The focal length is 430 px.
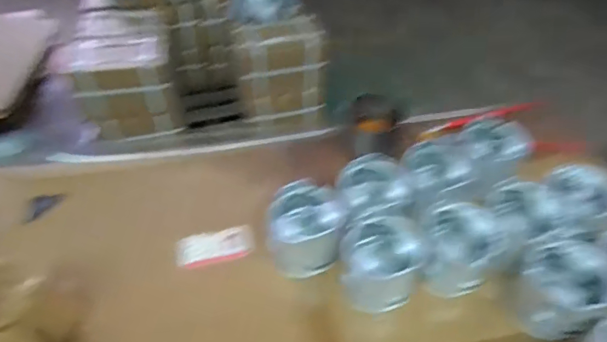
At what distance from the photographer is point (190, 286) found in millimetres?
605

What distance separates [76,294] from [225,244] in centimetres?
19.7

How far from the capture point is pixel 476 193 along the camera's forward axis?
593 mm

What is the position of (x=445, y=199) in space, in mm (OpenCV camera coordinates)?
(195, 40, 594)

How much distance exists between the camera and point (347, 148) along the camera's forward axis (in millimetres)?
789

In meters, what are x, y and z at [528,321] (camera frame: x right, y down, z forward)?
(0.278, 0.185, 0.533)

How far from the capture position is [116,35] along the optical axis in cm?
152.7

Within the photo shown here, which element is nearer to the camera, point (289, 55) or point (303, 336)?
point (303, 336)

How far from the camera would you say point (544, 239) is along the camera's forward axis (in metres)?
0.559

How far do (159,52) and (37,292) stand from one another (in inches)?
47.81

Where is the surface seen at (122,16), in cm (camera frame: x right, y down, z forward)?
(-65.3, -56.0, 156.4)

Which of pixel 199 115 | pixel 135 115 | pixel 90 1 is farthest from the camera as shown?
pixel 199 115

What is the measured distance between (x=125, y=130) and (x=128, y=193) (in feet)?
2.716

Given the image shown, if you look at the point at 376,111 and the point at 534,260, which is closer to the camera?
the point at 534,260

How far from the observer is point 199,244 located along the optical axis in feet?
2.025

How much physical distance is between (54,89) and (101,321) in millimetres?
1305

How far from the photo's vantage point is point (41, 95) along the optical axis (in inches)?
61.17

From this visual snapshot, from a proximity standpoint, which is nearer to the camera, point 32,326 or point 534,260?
point 32,326

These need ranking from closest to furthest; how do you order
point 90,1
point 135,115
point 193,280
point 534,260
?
point 534,260
point 193,280
point 135,115
point 90,1

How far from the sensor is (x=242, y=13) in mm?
1667

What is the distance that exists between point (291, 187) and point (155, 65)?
1.143 m

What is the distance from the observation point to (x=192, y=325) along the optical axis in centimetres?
60.8

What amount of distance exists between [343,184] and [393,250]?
0.113 metres
